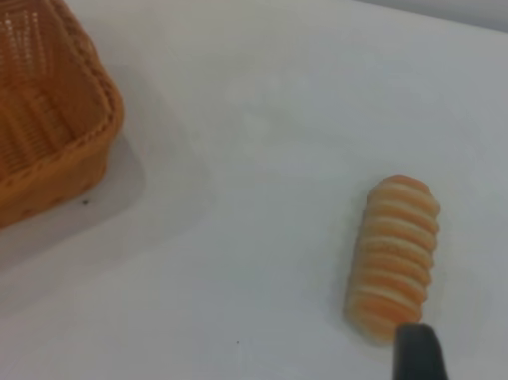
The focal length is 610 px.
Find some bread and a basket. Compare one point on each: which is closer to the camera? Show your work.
Bread: pixel (393, 262), depth ≈ 45.5 cm
Basket: pixel (61, 103), depth ≈ 52.0 cm
Comparison: 45.5 < 52.0
Closer: bread
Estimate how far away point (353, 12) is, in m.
0.666
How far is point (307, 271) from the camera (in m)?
0.491
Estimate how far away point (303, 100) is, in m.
0.590
